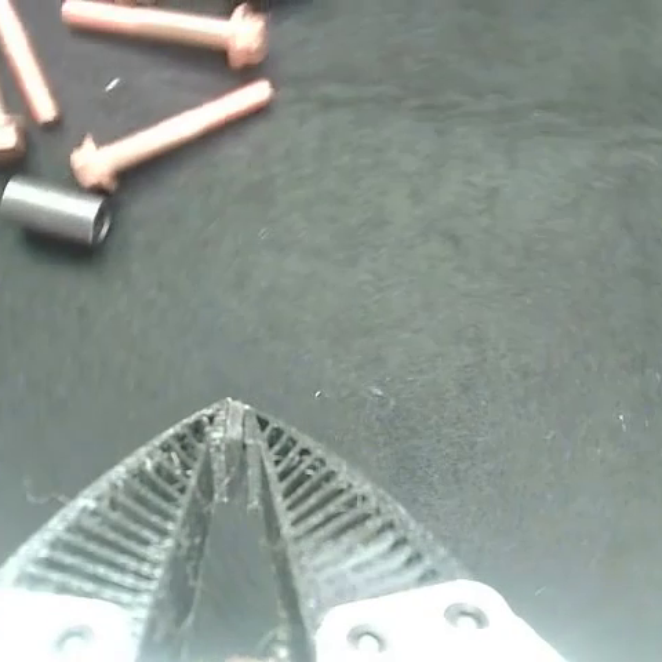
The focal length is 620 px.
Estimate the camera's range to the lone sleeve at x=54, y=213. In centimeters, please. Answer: 22.4 centimeters.
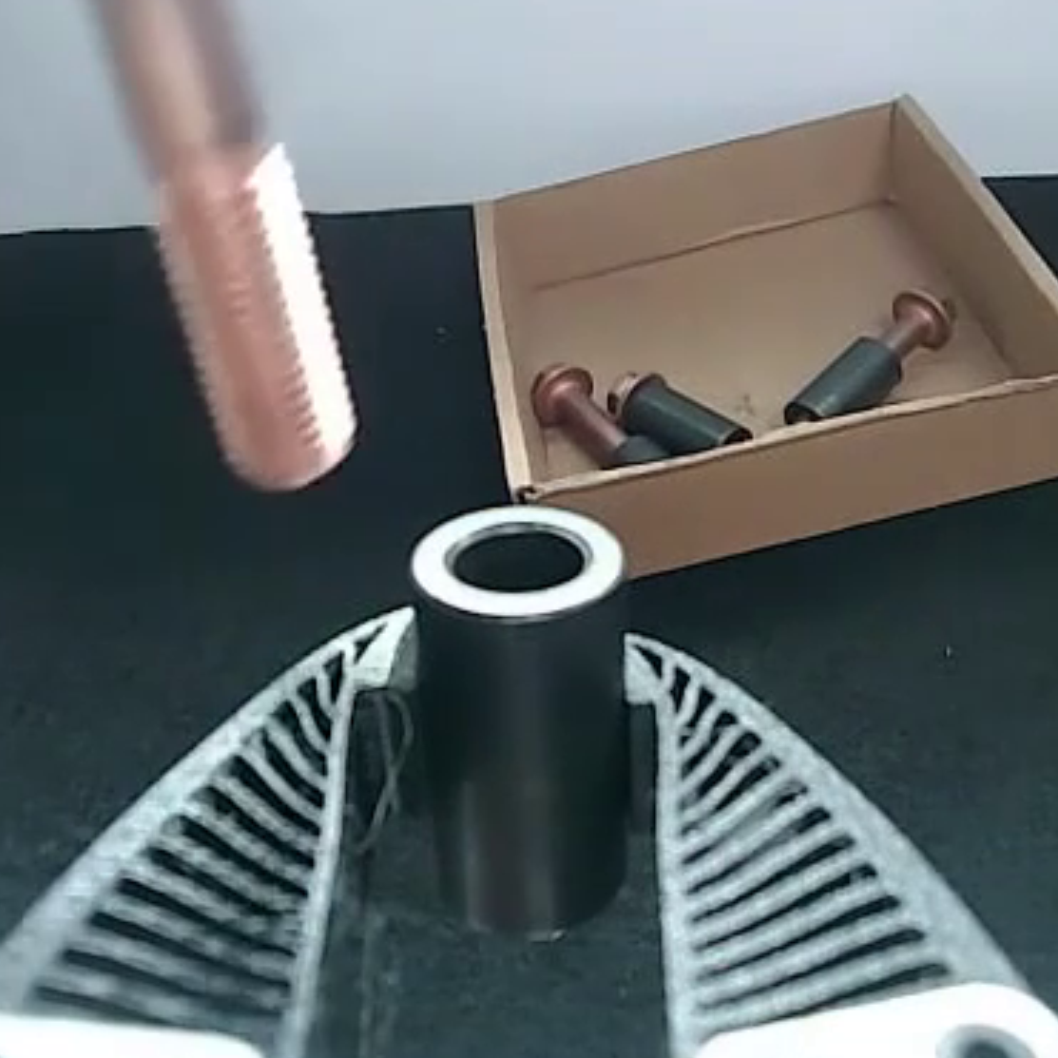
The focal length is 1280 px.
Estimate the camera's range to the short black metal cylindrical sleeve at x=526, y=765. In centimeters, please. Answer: 11.3 centimeters.
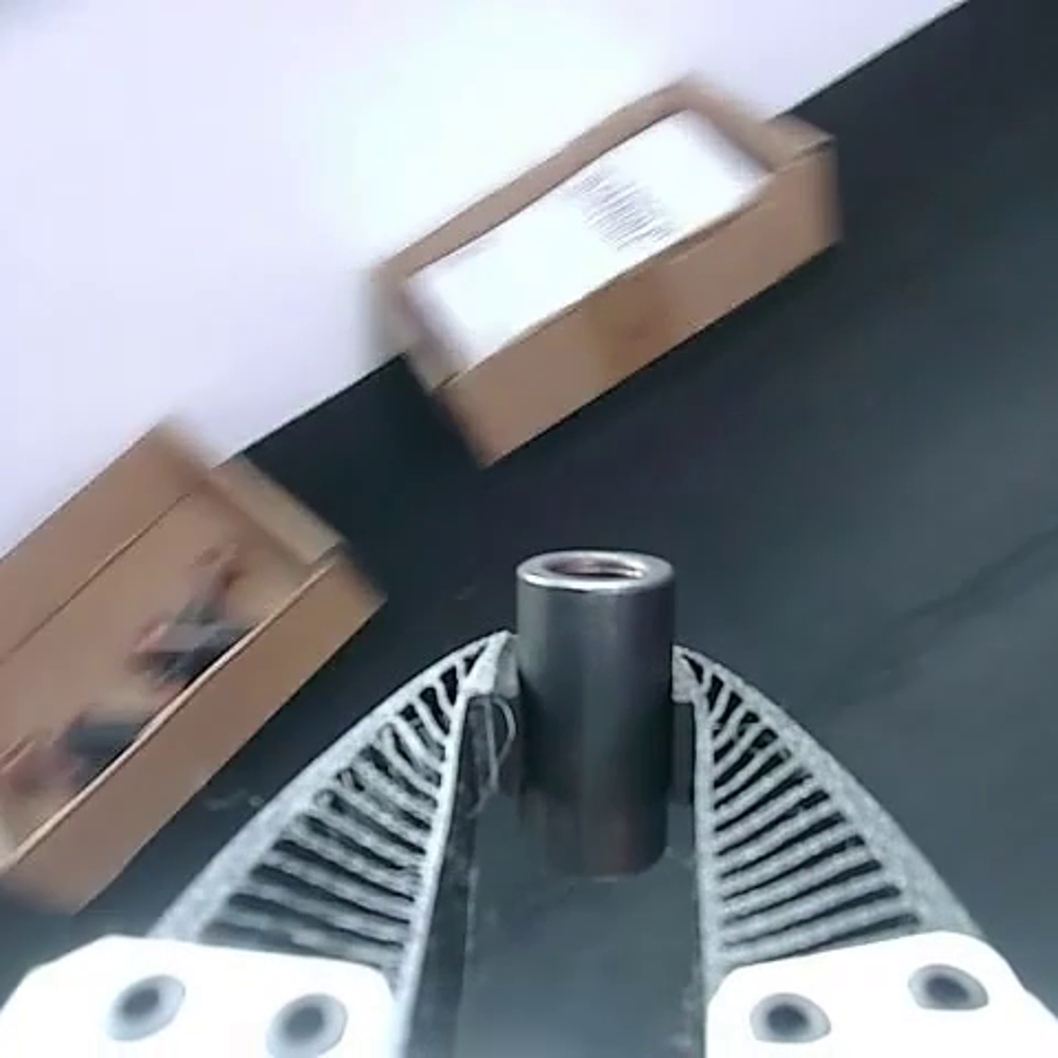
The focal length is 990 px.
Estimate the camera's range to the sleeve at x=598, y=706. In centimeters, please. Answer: 12.0 centimeters.
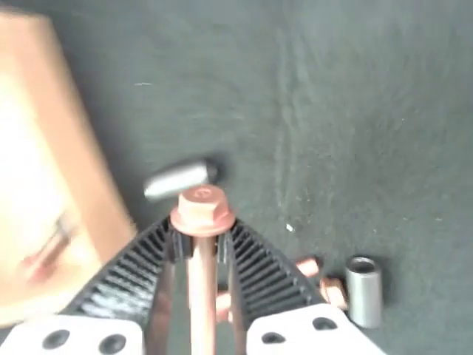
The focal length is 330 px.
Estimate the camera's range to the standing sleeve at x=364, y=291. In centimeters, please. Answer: 19.1 centimeters.
